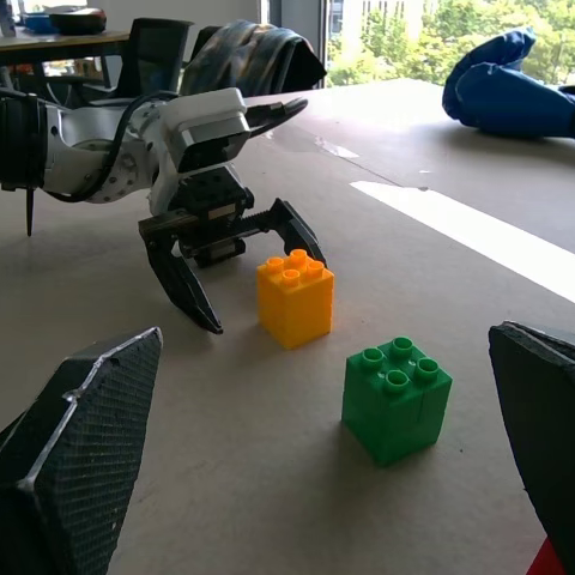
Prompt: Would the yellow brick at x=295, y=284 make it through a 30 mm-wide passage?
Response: Nope

